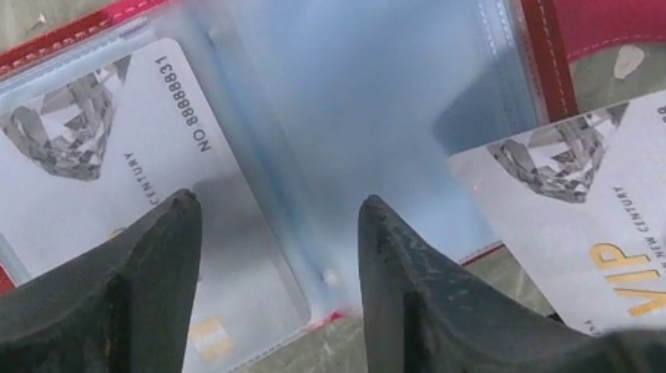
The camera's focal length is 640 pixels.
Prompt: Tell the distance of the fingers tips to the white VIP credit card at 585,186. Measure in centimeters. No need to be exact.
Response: 7 cm

